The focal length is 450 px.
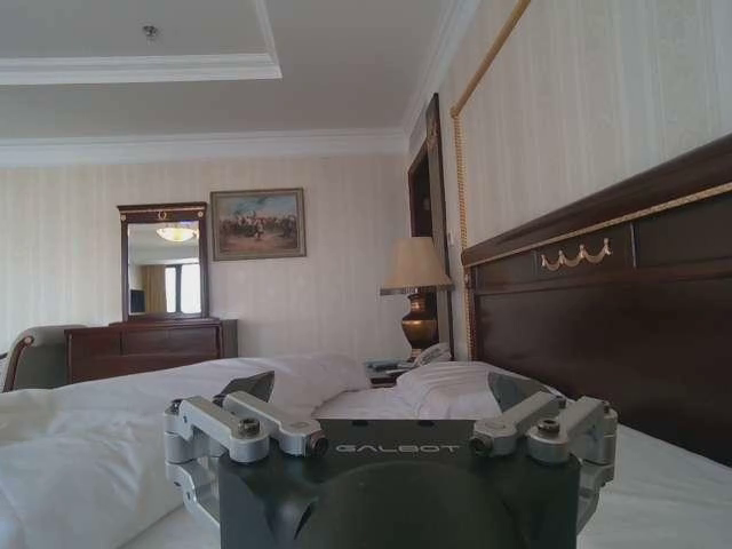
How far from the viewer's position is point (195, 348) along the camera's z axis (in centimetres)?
320.1

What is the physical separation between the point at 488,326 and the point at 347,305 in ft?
6.408

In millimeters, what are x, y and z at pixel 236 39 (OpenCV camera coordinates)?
(-741, -1409, 2630)

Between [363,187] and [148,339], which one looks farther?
[363,187]

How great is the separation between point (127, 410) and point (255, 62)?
8.322 feet

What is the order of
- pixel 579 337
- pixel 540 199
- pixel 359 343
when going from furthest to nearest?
pixel 359 343 > pixel 540 199 > pixel 579 337

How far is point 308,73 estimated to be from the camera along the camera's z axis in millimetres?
2879

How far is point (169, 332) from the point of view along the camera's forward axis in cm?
319.9

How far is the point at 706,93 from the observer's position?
792 millimetres

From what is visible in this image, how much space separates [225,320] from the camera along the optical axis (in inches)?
132.40

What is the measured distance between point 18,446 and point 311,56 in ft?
8.406

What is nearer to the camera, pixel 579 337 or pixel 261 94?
pixel 579 337

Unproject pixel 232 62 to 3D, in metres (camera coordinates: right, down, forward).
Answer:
(-0.817, -1.367, 2.825)

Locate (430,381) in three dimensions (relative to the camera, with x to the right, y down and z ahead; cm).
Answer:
(22.8, 34.3, 148.6)

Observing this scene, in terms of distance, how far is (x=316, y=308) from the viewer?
3713 millimetres

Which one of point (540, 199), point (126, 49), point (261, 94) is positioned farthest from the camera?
point (261, 94)

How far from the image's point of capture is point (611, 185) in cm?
107.3

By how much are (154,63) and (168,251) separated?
1438 mm

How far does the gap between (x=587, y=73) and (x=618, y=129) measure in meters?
0.216

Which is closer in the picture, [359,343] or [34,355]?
[34,355]

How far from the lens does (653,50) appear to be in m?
0.917

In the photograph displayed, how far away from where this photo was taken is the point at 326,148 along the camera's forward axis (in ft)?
12.456

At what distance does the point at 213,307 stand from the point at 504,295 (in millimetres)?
2645
